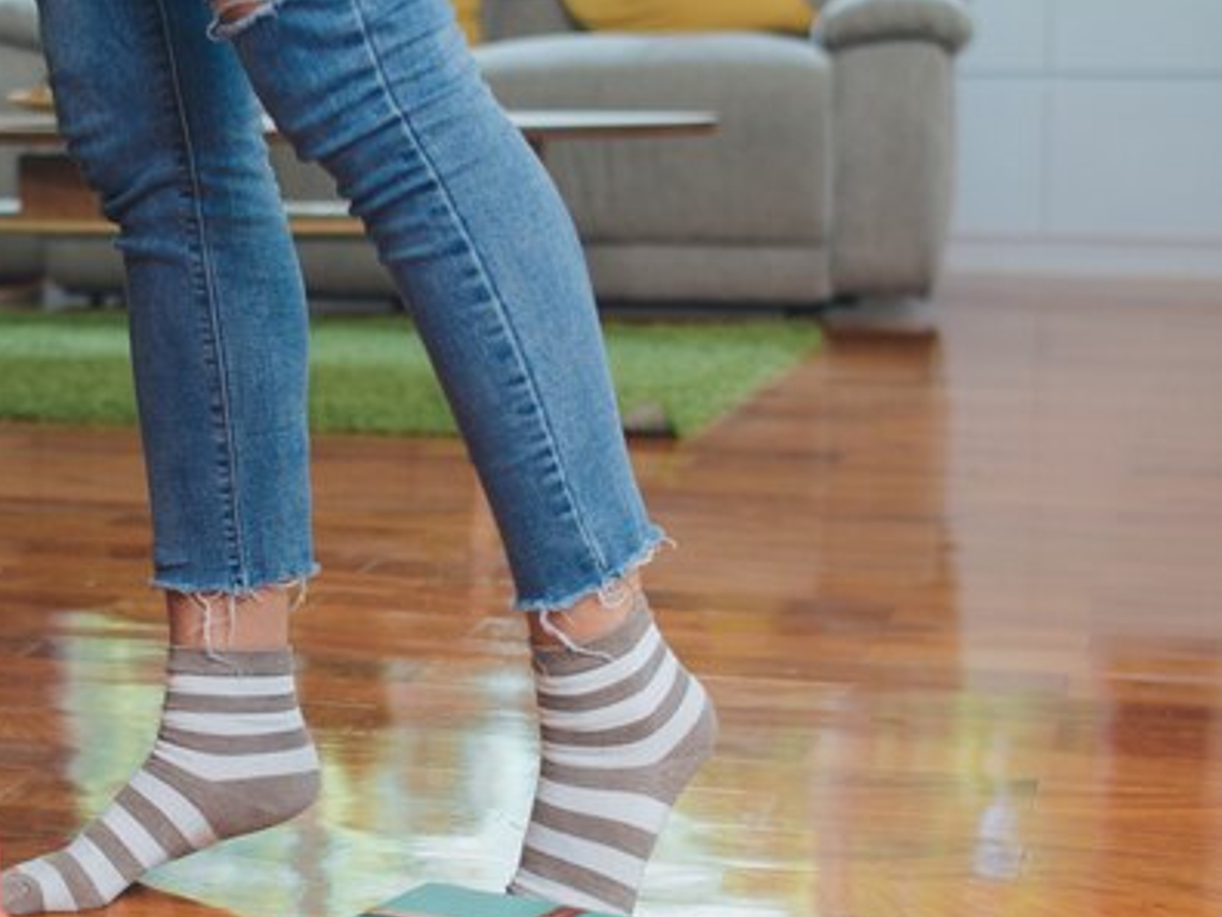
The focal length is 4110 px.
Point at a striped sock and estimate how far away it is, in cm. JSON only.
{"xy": [186, 782], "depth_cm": 275.8}
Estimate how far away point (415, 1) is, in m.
2.46
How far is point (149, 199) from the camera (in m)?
2.69
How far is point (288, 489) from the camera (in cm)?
272.6
